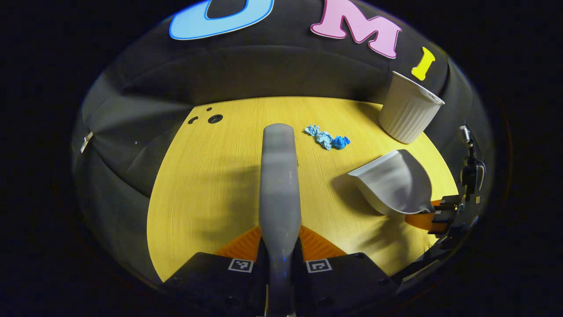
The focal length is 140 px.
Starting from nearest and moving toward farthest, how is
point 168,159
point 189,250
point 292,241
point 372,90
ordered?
point 292,241, point 189,250, point 168,159, point 372,90

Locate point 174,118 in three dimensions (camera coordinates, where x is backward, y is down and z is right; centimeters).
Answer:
(-44.0, -20.3, -44.5)

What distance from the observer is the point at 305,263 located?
0.210 ft

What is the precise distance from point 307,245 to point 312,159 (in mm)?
258

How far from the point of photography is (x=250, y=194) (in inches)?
10.55

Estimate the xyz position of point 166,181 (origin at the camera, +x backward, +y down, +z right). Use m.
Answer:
(-0.271, 0.059, -0.296)

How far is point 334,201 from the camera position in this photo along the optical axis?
0.863 feet

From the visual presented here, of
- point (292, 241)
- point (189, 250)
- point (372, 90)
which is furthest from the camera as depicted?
point (372, 90)

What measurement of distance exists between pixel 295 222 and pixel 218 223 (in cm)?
19.2

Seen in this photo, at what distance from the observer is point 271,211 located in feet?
0.349

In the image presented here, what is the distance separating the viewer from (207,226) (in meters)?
0.217

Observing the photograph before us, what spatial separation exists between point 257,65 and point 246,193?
0.411 m

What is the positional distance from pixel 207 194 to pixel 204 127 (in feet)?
0.874

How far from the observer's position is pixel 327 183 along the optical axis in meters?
0.290

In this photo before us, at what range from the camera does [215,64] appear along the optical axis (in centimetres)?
29.3

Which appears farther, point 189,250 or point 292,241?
point 189,250

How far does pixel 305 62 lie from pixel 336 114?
237 mm

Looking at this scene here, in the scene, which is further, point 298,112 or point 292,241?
point 298,112

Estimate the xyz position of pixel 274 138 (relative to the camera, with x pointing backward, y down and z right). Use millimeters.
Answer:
(-145, -27, -7)

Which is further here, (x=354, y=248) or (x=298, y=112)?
(x=298, y=112)

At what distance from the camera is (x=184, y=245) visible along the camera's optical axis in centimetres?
18.1

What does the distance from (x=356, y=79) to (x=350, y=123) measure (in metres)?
0.211

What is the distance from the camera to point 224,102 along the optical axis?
504 millimetres
